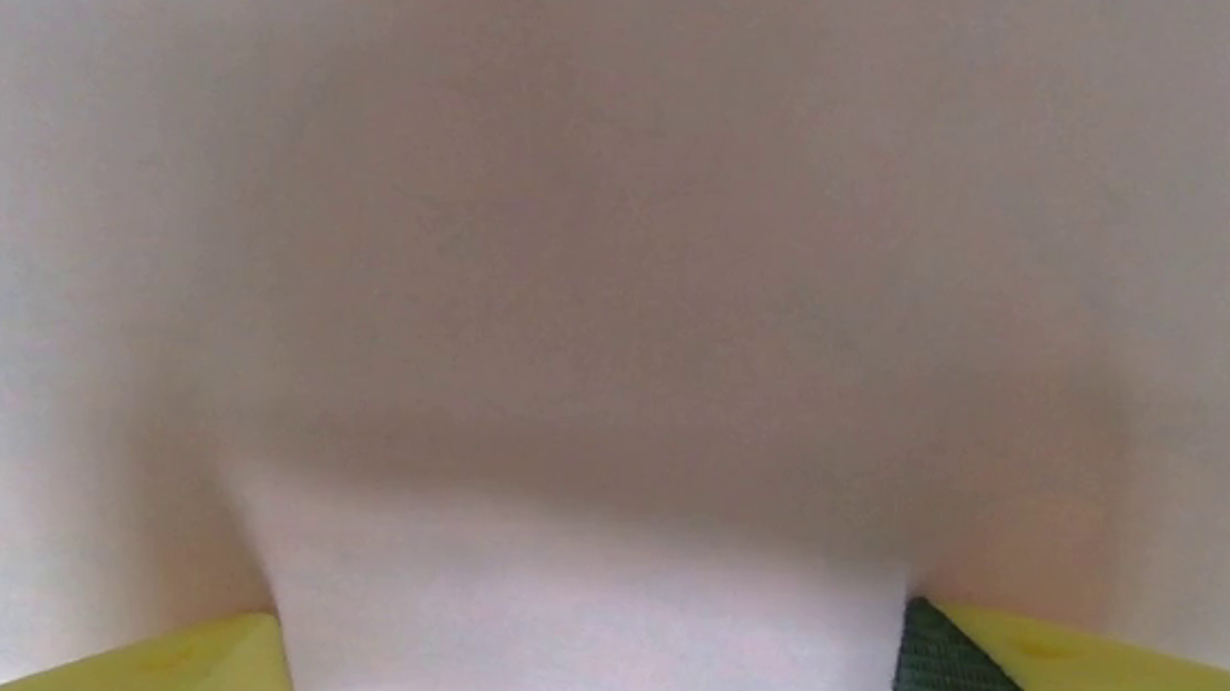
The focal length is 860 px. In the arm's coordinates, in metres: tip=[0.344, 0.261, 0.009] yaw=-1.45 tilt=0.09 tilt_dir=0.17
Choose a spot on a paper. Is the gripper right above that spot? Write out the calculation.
Paper: at (582, 126)
Where the gripper would land: (598, 646)
Error right in the image ~ -0.001 m
Error up in the image ~ 0.057 m
Image right, in the arm's axes = (cos(yaw), sin(yaw)) = (cos(-1.45), sin(-1.45)) = (0.121, -0.993)
Image up, in the arm's axes = (-sin(yaw), cos(yaw)) = (0.993, 0.121)
Move = error right * image right + error up * image up = -0.001 * (0.121, -0.993) + 0.057 * (0.993, 0.121) = (0.056, 0.008) m
New position = tip + move = (0.344, 0.261) + (0.056, 0.008) = (0.400, 0.269) m
Length of the move = sqrt(0.056**2 + 0.008**2) = 0.057 m
Lined up (within 0.02 m)? 0.057 >= 0.02, so no
